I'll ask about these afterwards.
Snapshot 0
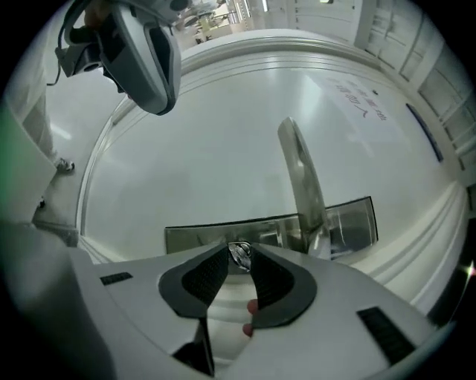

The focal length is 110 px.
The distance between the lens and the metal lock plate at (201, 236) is 15.1 cm.
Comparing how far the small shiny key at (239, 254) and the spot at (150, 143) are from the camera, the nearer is the small shiny key at (239, 254).
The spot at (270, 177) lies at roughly 15.6 cm from the camera.
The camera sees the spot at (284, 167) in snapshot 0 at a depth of 15.7 cm.
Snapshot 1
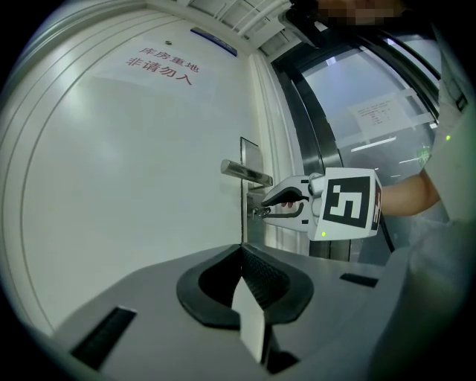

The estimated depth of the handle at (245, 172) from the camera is 19.0 cm.
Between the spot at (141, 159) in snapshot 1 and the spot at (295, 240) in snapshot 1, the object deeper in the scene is the spot at (295, 240) in snapshot 1.
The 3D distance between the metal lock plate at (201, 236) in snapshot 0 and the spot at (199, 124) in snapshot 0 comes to 22.8 cm.
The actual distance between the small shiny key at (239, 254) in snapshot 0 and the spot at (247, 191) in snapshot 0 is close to 8.6 cm.
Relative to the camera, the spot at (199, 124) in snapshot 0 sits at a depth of 22.4 cm.
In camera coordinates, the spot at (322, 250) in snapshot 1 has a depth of 43.5 cm.
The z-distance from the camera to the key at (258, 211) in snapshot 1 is 26.9 cm.
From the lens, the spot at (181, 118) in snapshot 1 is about 19.0 cm away.
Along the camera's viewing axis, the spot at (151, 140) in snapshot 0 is 25.8 cm out.
